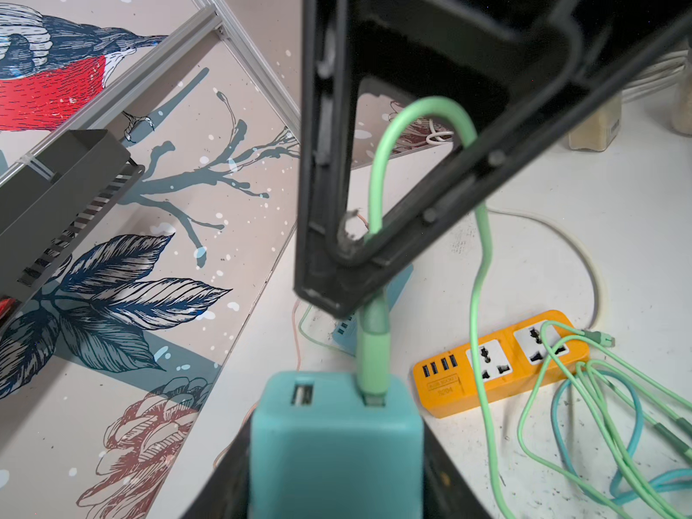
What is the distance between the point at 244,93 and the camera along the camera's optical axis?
0.681 m

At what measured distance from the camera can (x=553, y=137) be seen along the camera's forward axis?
0.052 metres

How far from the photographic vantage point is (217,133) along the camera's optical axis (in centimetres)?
63.5

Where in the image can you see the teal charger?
(334,440)

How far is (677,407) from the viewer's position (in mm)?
241

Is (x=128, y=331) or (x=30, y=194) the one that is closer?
(x=30, y=194)

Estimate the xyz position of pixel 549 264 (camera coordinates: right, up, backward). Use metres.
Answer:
(0.238, -0.005, -0.353)

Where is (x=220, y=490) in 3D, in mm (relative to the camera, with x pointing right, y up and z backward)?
(-27, -46, -63)

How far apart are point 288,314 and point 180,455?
0.958 feet

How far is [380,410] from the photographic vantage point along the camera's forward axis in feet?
0.225

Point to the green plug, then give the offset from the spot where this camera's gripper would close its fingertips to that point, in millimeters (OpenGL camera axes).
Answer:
(374, 354), offset (11, 27, 25)

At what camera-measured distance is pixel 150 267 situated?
0.534 m

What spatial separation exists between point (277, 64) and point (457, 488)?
0.790 meters

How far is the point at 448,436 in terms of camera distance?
0.310 m

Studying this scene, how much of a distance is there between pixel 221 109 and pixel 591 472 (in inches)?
30.78

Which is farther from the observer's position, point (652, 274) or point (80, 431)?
point (80, 431)

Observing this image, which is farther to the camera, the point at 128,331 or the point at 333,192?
the point at 128,331

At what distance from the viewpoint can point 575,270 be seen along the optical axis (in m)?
0.334

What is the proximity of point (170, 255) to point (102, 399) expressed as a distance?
0.250 meters
